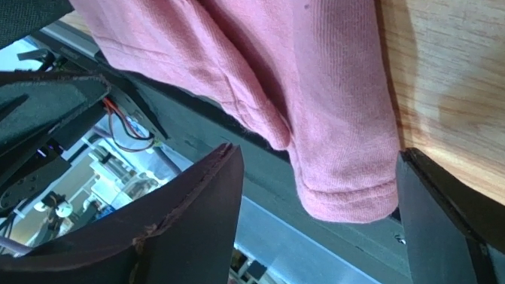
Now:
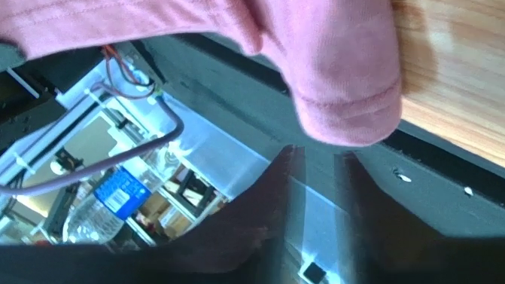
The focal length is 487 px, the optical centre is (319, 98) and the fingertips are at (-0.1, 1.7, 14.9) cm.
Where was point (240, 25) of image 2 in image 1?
[268, 123]
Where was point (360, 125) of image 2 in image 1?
[363, 207]
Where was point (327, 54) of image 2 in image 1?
[339, 162]
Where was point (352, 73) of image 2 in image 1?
[359, 172]
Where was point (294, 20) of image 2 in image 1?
[311, 131]
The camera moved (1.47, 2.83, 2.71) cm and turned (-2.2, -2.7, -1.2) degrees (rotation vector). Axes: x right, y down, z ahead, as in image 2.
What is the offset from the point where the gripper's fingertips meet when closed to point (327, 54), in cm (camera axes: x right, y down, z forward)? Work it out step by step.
Same point in image 1: (339, 162)
Lens distortion: small
Without the rotation = (339, 162) rotated by (2.2, 2.7, 1.2) degrees = (361, 144)
Shift in y = 144 - 54 = 90 px
Pixels from centre = 144 - 98 = 46 px
Depth = (focal length * move down - pixels from centre * move ahead) / shift = (487 * 2.83 - 46 * 2.71) / 90 = (1378.21 - 124.66) / 90 = 1253.55 / 90 = 13.9 cm
Right of the camera = (x - centre x) * depth / focal length = (327 - 319) * 13.9 / 487 = 0.2 cm
Down from the camera = (y - centre y) * depth / focal length = (54 - 98) * 13.9 / 487 = -1.3 cm
Offset = (right, down, depth) - fingertips = (0.2, -1.3, 13.9) - (-0.1, 1.7, 14.9) = (0.3, -3.0, -1.0) cm
Would the fingertips close on that exact spot? no
